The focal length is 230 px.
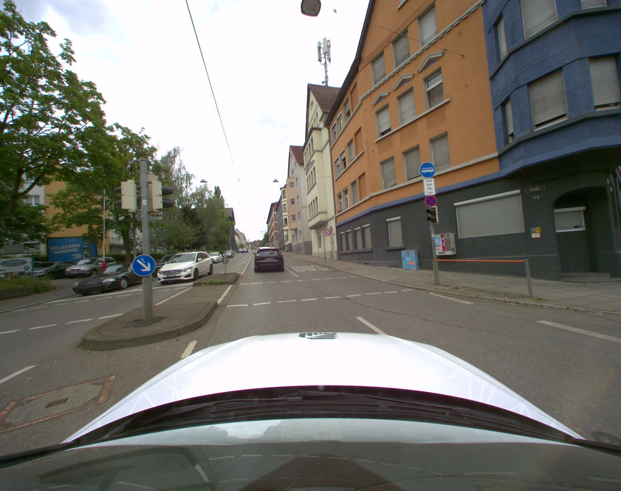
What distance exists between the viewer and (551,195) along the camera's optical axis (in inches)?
334

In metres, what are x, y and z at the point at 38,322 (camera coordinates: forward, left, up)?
(6.14, 7.30, -2.04)

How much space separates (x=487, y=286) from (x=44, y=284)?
814 inches

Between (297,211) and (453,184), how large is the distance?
104ft

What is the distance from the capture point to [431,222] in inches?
478

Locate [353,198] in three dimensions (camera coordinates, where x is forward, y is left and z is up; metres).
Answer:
(18.86, -3.14, 3.61)

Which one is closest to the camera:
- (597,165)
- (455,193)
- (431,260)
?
(597,165)

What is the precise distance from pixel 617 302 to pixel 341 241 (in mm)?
16970

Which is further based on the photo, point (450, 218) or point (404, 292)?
point (450, 218)

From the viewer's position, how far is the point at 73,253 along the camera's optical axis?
22318mm

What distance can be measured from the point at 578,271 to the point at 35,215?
37.3 m

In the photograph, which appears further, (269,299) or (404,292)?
(404,292)

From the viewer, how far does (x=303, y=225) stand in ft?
122

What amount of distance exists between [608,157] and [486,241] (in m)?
4.21

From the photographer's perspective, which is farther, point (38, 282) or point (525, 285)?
point (38, 282)

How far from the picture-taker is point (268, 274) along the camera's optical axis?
547 inches

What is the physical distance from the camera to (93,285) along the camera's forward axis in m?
10.8

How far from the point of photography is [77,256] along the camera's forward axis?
73.4ft

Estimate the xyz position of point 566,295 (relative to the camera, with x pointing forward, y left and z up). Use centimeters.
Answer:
(645, -699, -140)

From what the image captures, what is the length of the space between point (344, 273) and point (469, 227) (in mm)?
6613

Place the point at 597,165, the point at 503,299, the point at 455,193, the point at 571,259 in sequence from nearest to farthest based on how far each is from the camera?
1. the point at 503,299
2. the point at 597,165
3. the point at 571,259
4. the point at 455,193

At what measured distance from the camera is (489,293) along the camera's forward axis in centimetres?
696

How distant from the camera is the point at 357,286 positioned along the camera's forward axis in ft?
29.5
